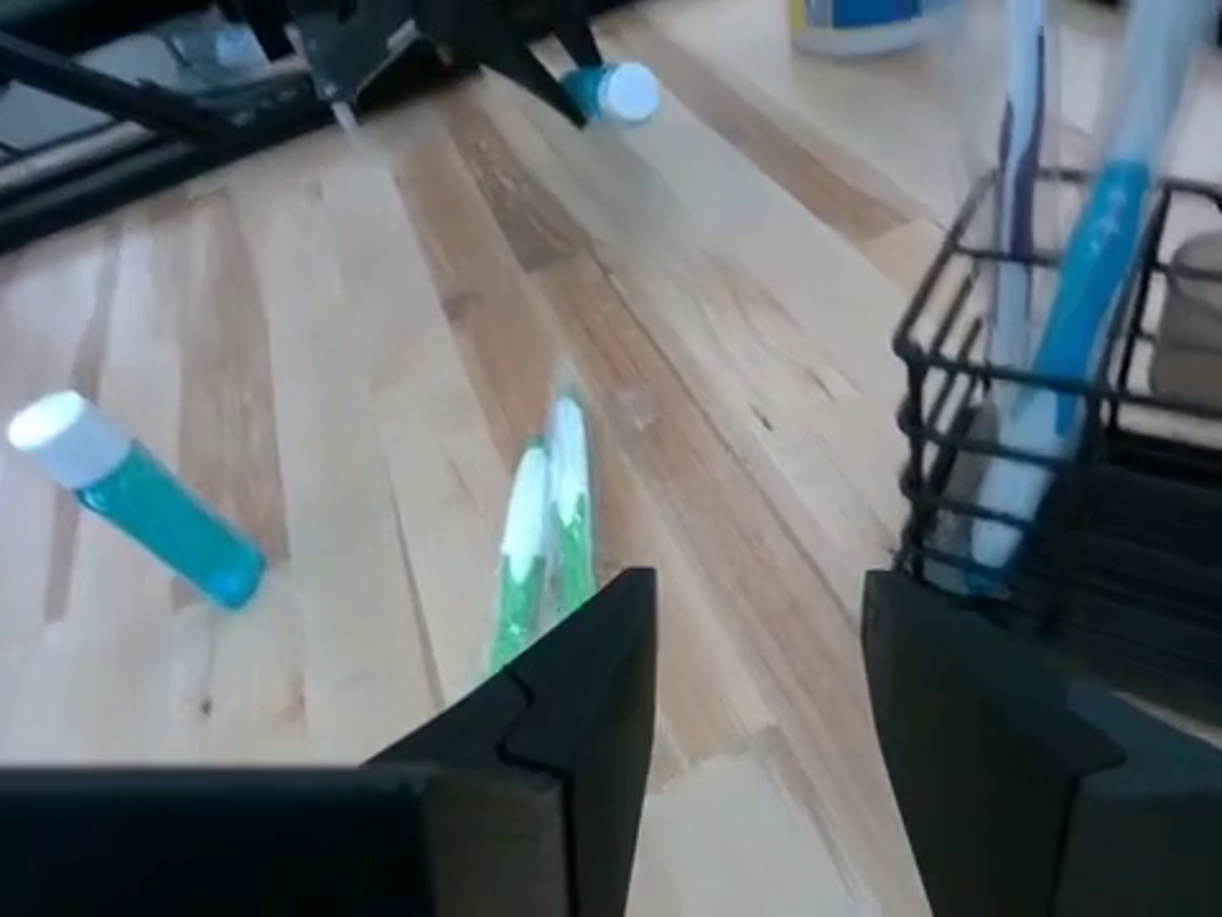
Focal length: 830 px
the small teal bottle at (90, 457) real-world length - 9.3 centimeters
